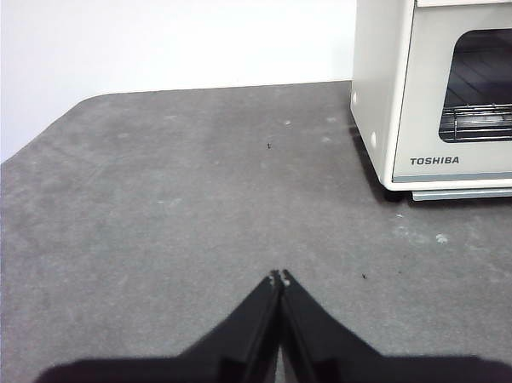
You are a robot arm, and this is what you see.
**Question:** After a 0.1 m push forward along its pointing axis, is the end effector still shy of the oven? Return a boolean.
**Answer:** true

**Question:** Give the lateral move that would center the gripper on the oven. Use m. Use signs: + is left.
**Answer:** -0.134

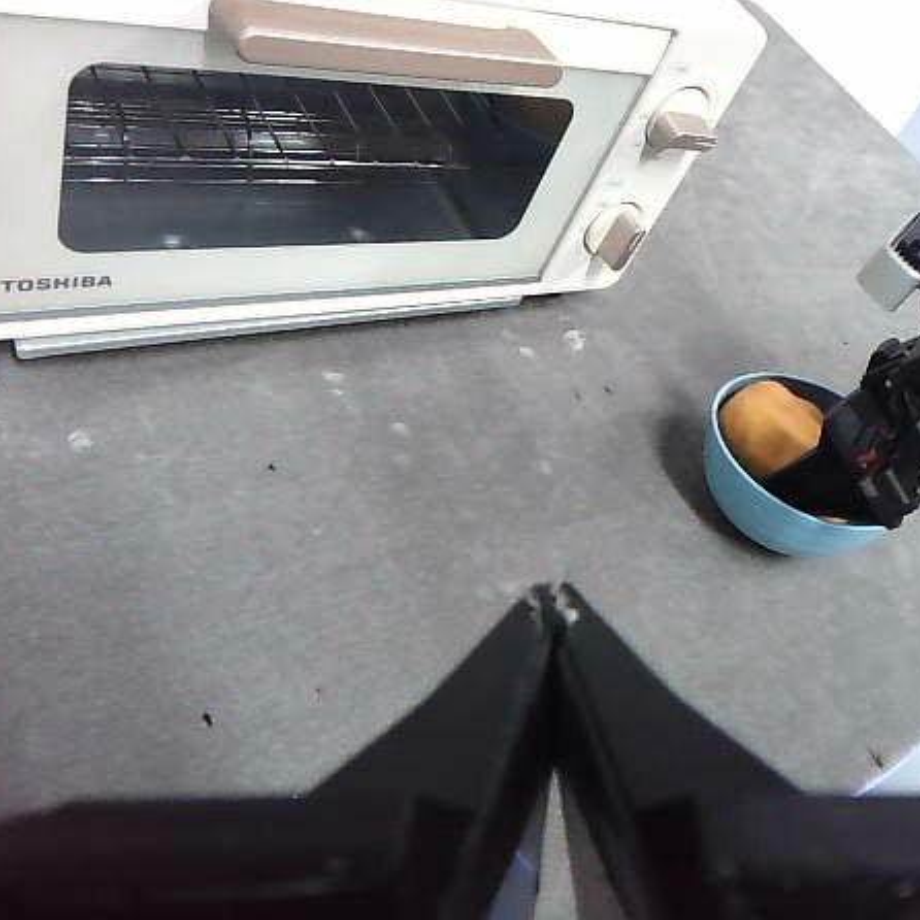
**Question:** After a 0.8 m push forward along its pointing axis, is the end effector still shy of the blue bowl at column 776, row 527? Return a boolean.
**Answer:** false

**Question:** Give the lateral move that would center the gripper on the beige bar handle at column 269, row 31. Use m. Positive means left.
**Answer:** 0.093

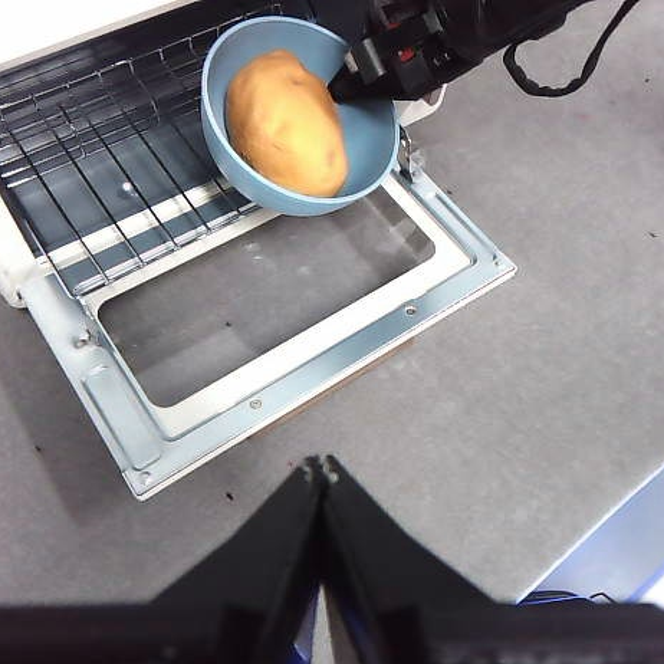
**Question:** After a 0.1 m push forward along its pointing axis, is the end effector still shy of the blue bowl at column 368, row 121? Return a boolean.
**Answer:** true

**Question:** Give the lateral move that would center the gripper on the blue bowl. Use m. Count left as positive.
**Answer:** -0.032

